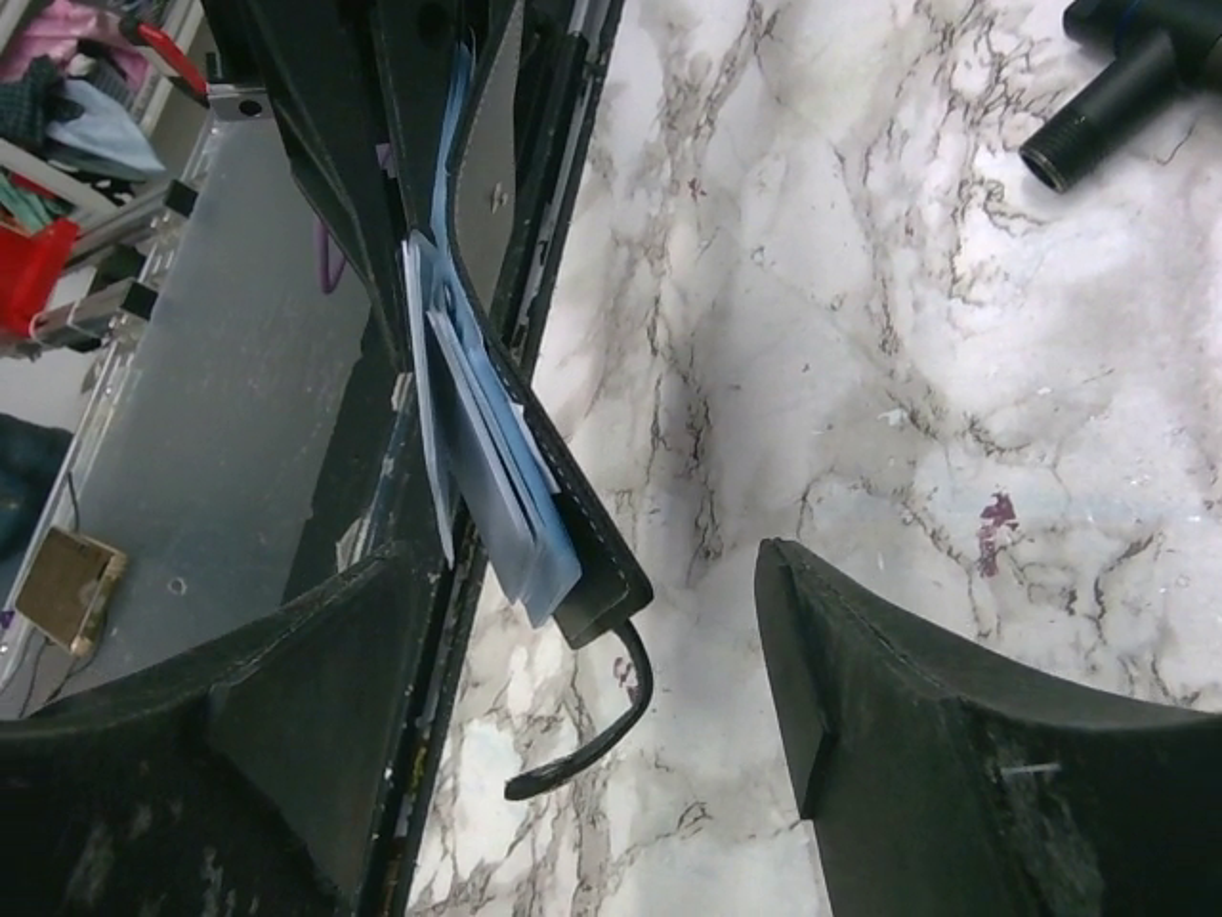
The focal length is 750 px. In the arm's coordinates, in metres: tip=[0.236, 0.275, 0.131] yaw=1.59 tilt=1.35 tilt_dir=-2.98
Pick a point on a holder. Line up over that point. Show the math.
Holder: at (583, 516)
Spot straight below the gripper: (587, 562)
Gap right in the image: about 0.005 m
Gap up in the image: about 0.006 m
Image right, in the arm's axes = (cos(yaw), sin(yaw)) = (cos(1.59), sin(1.59)) = (-0.019, 1.000)
Image up, in the arm's axes = (-sin(yaw), cos(yaw)) = (-1.000, -0.019)
Move = gap right * image right + gap up * image up = 0.005 * (-0.019, 1.000) + 0.006 * (-1.000, -0.019) = (-0.006, 0.005) m
Target = tip + move = (0.236, 0.275) + (-0.006, 0.005) = (0.230, 0.280) m
Length of the move = sqrt((-0.006)^2 + 0.005^2) = 0.008 m
Lined up before the move (within 0.02 m)? 0.008 < 0.02, so yes
